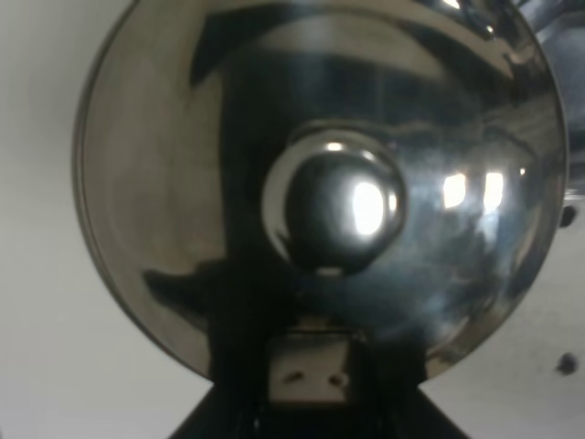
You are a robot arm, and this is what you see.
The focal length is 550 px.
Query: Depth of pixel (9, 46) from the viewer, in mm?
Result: 295 millimetres
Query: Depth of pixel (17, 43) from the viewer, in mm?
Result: 293 millimetres
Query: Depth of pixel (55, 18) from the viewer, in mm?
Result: 281 millimetres
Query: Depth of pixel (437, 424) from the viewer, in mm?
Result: 85 millimetres
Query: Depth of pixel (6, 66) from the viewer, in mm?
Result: 299 millimetres
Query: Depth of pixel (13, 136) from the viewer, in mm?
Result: 311 millimetres
